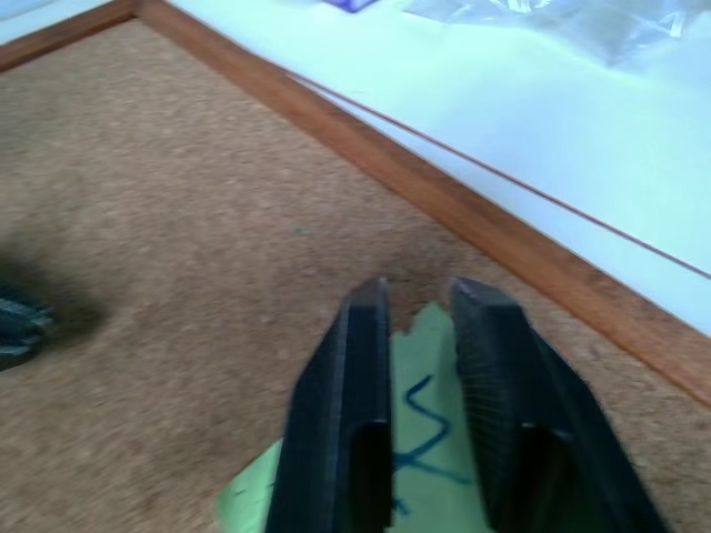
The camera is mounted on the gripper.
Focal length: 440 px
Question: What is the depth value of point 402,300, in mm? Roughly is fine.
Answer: 129

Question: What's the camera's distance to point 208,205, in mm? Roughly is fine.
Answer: 150

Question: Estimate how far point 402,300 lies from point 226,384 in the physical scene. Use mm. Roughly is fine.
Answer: 55

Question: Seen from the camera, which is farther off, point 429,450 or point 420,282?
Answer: point 420,282

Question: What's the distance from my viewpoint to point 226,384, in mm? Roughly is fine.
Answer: 115

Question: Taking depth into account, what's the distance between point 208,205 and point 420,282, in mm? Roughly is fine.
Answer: 77

